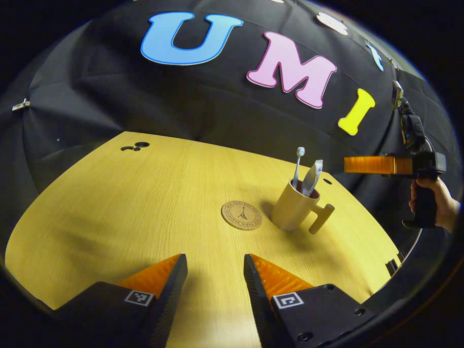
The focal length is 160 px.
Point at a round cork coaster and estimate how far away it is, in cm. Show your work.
Position in the image: (240, 213)
Edges: (222, 205), (260, 224)
Size in the image = sqrt((260 - 222)^2 + (224 - 205)^2) = 42 px
True size ≈ 9.1 cm
Distance = focal length * true size / size in the image = 160 * 9.1 / 42 = 34.7 cm
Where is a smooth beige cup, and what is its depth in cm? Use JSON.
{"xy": [294, 205], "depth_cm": 29.0}
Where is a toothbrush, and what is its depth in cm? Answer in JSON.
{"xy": [294, 183], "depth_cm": 31.9}
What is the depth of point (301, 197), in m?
0.276
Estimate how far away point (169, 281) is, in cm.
9.1
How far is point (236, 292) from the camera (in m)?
0.181
